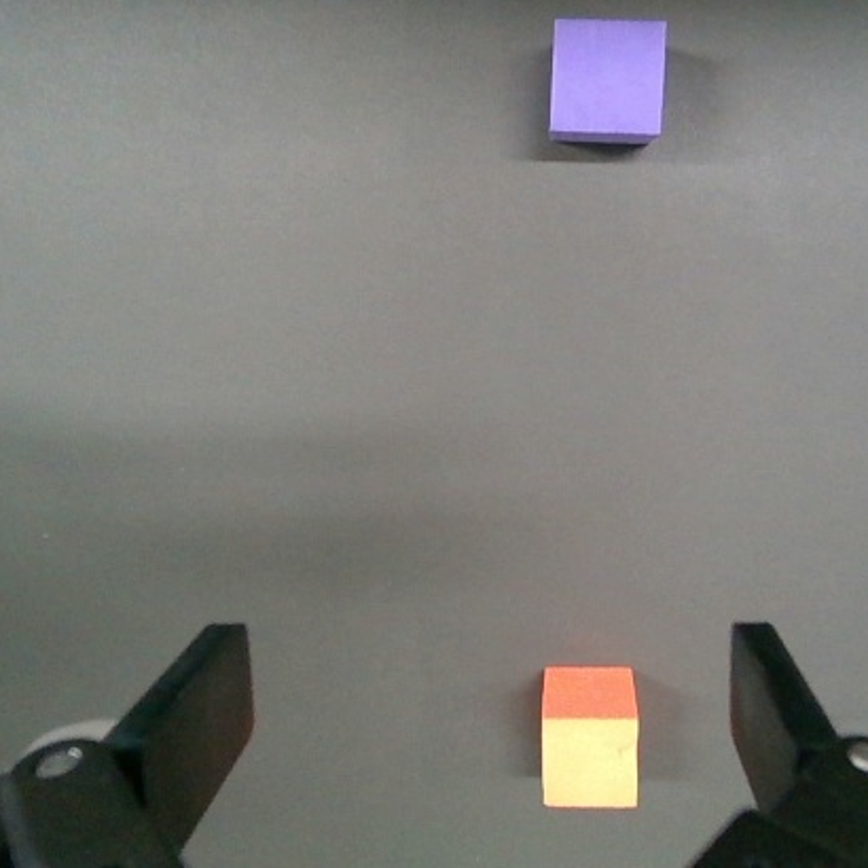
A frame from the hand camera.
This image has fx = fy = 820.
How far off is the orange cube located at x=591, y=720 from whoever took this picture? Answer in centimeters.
51.4 cm
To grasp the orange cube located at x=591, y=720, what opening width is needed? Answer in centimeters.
6.0 cm
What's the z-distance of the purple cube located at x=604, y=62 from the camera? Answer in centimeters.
45.1 cm
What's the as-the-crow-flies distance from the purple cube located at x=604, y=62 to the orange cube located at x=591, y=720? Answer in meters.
0.396 m
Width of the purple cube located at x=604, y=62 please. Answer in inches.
2.4 in
